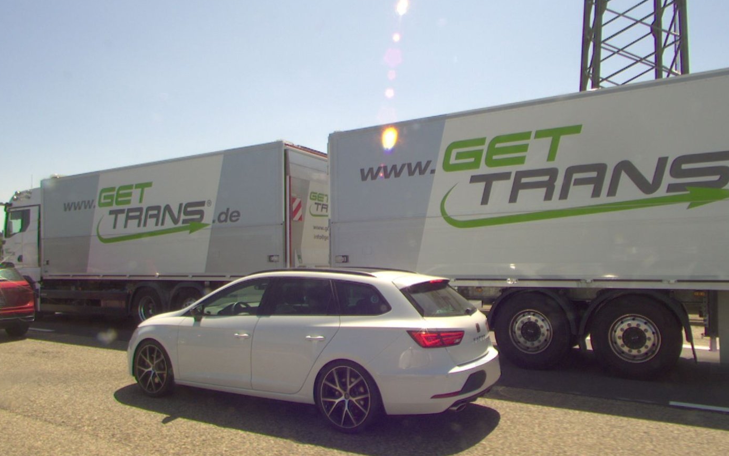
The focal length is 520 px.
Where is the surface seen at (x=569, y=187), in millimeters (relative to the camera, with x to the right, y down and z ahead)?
(2751, -522, 6950)

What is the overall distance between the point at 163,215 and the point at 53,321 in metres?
5.11

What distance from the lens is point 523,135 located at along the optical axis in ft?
23.9

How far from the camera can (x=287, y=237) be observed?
31.1ft

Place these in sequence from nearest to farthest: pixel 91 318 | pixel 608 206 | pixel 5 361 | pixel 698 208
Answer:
pixel 698 208, pixel 608 206, pixel 5 361, pixel 91 318

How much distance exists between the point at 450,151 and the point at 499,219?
127 cm

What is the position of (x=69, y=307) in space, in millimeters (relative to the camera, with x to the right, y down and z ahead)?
(-7386, 1924, 12923)

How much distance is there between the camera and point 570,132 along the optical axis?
6.98 meters

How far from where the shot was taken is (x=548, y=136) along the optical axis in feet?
23.4

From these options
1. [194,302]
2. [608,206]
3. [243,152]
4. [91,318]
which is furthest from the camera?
[91,318]

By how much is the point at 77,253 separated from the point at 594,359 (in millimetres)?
11839

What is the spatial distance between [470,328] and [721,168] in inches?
152

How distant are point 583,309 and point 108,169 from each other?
34.7ft

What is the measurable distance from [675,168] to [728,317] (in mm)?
1972

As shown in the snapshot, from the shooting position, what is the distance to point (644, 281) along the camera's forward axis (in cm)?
639

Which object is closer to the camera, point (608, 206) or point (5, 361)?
point (608, 206)

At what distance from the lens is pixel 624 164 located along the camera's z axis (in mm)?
6598

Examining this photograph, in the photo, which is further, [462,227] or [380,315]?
[462,227]

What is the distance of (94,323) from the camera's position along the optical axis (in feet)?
43.3

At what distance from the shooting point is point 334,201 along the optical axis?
8915 mm

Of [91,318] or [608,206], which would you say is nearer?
[608,206]

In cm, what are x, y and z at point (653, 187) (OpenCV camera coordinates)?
(357, -48, 642)

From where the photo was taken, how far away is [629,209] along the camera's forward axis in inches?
259
